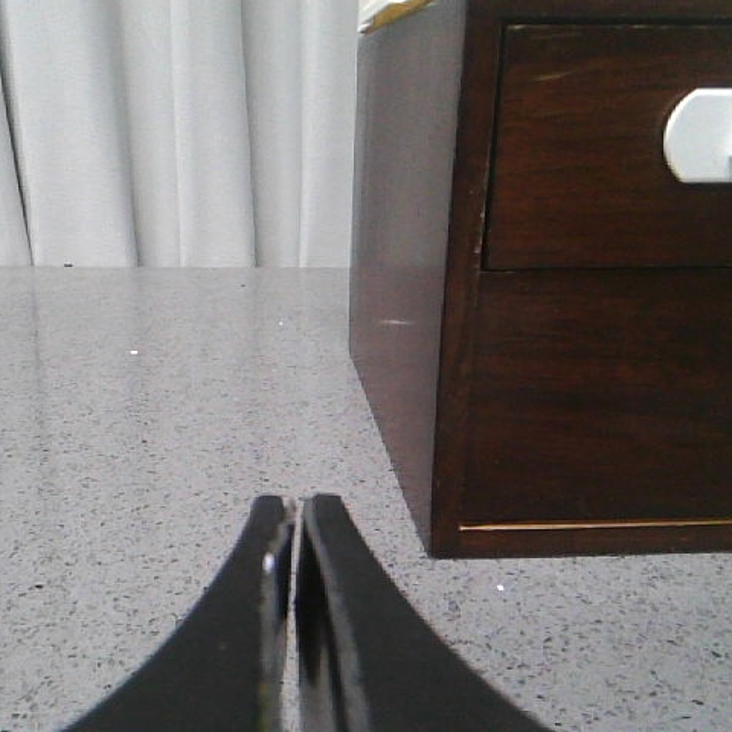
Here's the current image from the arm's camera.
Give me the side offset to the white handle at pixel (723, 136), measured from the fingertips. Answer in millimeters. 141 millimeters right.
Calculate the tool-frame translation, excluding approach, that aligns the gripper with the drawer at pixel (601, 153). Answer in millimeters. 103 millimeters right, then 41 millimeters up.
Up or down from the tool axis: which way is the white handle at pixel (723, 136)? Up.
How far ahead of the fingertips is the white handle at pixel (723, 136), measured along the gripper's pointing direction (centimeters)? 15.3 centimeters.
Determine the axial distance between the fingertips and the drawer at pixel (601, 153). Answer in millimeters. 156 millimeters.
